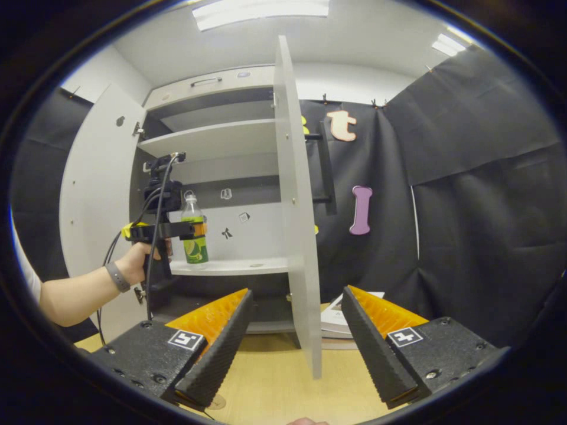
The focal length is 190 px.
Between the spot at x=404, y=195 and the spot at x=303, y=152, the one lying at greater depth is the spot at x=404, y=195.
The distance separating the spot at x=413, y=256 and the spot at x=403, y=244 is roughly 12.0 cm.
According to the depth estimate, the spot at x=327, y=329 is 54.5 cm from the camera.
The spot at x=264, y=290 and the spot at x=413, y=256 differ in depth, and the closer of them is the spot at x=264, y=290.
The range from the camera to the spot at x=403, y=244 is 93.2 cm.
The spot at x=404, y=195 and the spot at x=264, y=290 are 94.8 cm apart.
